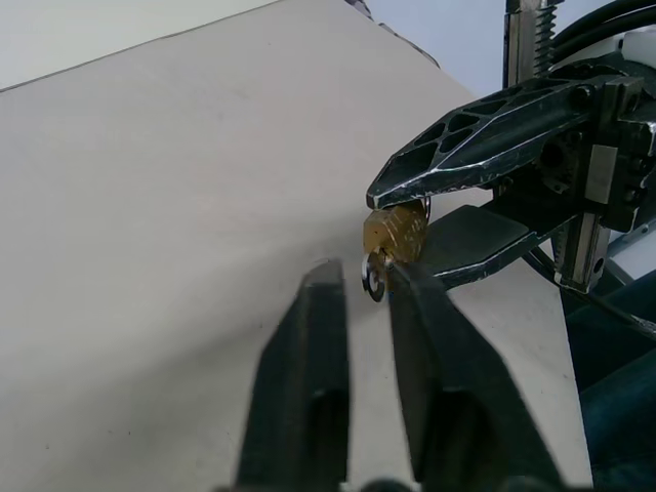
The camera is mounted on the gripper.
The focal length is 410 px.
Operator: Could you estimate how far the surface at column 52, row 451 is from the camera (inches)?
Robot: Roughly 5 inches.
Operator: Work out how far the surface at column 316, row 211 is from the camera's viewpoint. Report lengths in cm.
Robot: Maybe 26 centimetres.
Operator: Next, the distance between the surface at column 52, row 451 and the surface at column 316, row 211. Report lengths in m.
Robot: Best guess: 0.18 metres.
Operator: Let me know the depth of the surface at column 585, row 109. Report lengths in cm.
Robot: It's about 12 centimetres away.
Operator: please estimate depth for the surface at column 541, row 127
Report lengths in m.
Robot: 0.11 metres or so.
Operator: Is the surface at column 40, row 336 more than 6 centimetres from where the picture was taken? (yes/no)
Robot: yes
